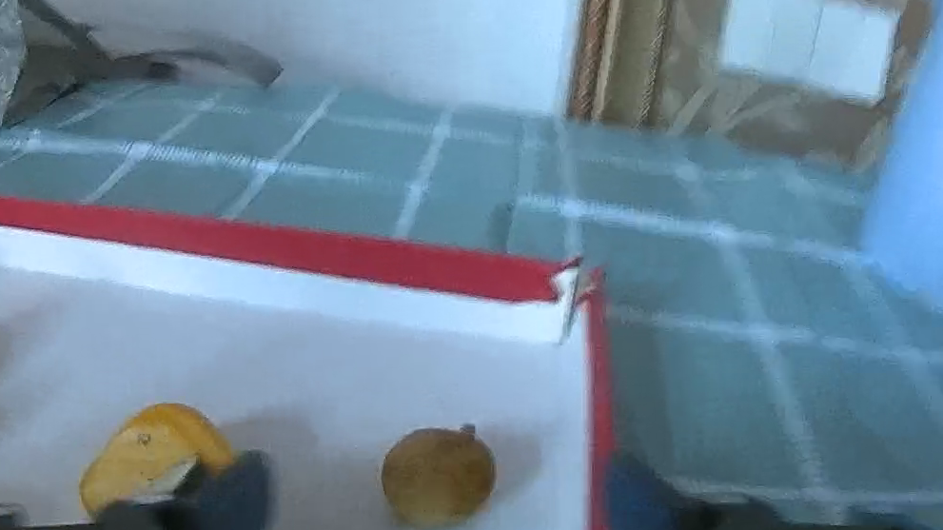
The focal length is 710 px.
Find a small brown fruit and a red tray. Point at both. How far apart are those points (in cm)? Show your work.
Small brown fruit: pixel (439, 475), depth ≈ 18.7 cm
Red tray: pixel (232, 245), depth ≈ 28.1 cm
Offset across the image ≈ 10.8 cm
Depth offset = 28.1 - 18.7 = 9.4 cm
Straight-line distance = sqrt(offset across the image^2 + depth offset^2) = sqrt(10.8^2 + 9.4^2) = 14.3 cm
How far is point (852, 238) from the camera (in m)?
0.422
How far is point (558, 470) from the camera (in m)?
0.220
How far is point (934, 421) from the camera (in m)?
0.261
